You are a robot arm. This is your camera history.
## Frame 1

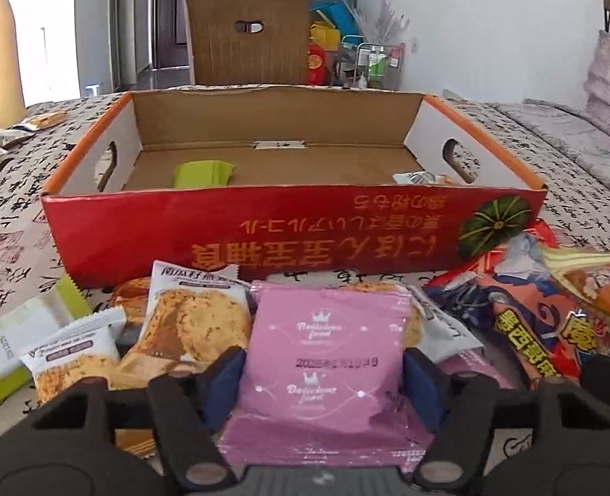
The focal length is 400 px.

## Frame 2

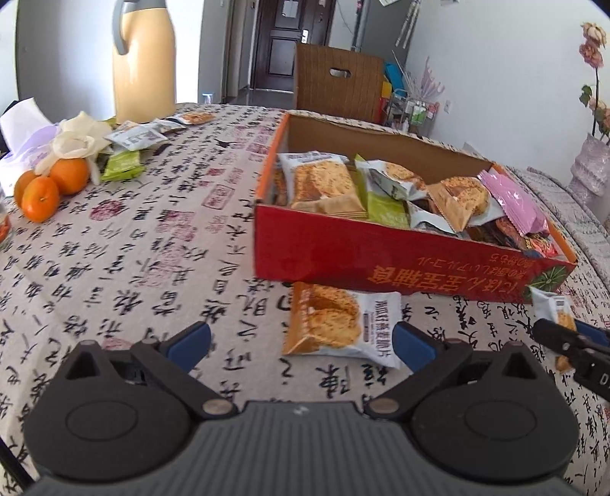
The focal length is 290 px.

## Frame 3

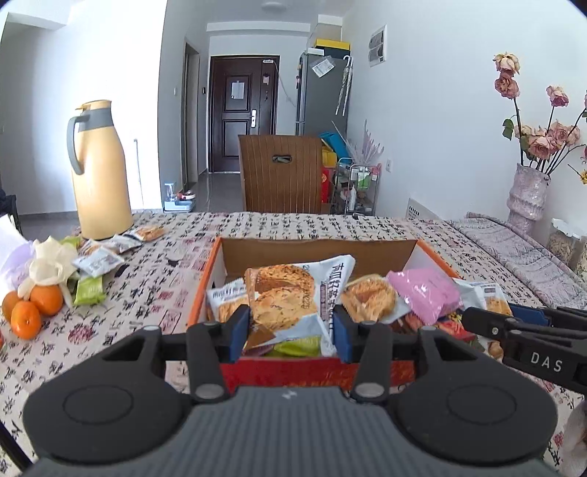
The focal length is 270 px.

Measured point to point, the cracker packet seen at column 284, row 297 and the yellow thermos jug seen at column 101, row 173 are 0.545 meters apart.
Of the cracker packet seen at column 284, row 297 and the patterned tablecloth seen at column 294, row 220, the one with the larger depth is the patterned tablecloth.
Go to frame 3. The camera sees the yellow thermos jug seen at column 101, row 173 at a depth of 0.473 meters.
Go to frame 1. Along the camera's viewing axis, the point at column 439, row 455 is 0.062 meters out.
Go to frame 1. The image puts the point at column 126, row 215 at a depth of 0.205 meters.
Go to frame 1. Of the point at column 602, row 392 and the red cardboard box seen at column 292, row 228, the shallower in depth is the point at column 602, row 392.
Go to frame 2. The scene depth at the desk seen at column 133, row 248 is 0.226 meters.
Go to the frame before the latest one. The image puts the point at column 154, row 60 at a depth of 0.399 meters.
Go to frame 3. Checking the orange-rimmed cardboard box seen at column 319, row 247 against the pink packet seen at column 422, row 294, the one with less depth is the pink packet.
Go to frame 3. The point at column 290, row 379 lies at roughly 0.218 meters from the camera.
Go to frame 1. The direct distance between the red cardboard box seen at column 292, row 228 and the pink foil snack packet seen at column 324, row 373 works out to 0.108 meters.
